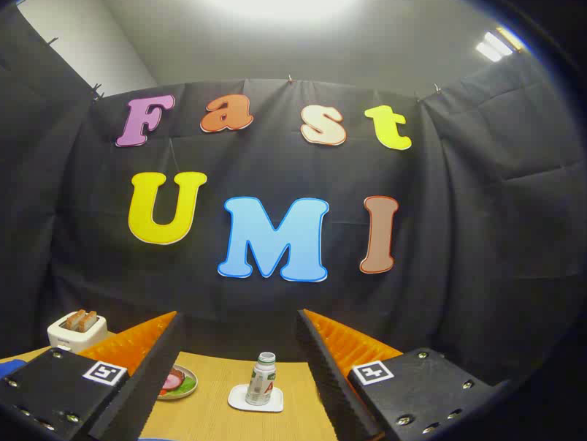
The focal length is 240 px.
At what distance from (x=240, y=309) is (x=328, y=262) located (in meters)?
0.23

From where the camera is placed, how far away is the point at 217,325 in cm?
48.9

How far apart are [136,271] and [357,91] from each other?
32.31 inches

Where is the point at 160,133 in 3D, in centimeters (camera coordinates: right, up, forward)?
(-34.3, 27.4, 53.1)

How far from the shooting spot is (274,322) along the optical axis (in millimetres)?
502

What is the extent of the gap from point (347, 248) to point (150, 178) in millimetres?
510

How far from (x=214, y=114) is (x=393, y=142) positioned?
18.89 inches

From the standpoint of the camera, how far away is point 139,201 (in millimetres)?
498

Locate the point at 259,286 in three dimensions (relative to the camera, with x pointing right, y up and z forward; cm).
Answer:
(-7.1, -16.7, 50.8)

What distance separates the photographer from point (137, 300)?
473mm

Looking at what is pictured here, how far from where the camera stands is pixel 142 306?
0.47 m

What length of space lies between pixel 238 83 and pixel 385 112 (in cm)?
42.7

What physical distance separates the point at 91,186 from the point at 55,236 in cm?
21.6

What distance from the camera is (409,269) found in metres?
0.54

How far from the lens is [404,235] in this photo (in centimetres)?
54.6

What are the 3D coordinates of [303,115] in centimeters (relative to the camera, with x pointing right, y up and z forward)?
(3.7, 30.4, 56.1)

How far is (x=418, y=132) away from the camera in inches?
22.41

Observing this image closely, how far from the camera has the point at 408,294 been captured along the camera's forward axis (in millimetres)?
532
